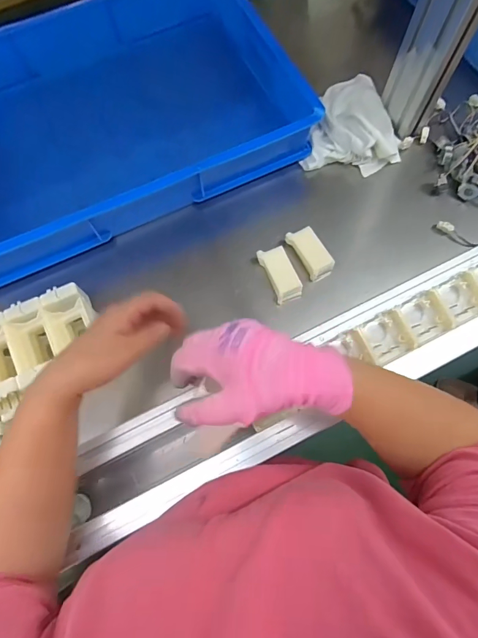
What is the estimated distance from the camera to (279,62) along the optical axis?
0.654 meters

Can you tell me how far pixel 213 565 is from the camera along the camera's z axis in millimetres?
257

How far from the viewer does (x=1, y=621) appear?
25.4cm

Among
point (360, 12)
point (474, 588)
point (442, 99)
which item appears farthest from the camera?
point (360, 12)

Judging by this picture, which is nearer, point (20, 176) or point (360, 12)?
point (20, 176)

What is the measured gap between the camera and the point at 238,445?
413 mm

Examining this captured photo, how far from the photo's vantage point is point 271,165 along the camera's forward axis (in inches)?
26.41

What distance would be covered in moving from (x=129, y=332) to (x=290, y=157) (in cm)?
47.2

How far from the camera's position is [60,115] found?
76.6cm

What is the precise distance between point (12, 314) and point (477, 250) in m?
0.595

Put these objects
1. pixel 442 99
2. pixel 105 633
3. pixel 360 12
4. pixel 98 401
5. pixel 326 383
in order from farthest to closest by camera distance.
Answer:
1. pixel 360 12
2. pixel 442 99
3. pixel 98 401
4. pixel 326 383
5. pixel 105 633

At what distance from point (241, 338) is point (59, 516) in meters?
0.230

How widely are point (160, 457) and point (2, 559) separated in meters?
0.233

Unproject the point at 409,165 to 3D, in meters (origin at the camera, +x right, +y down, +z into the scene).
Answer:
(0.311, -0.278, 0.713)

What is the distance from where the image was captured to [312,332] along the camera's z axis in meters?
0.453

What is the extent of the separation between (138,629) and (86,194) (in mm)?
701

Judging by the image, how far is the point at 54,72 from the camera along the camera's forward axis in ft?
2.370

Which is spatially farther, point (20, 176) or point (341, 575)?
point (20, 176)

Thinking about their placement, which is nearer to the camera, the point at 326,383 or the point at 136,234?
the point at 326,383

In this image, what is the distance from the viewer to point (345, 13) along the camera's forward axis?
877 millimetres

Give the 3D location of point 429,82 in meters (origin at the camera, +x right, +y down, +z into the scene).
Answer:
(0.284, -0.352, 0.584)

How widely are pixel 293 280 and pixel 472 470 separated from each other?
357mm

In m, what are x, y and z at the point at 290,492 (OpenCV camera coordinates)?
(0.043, 0.143, 0.324)
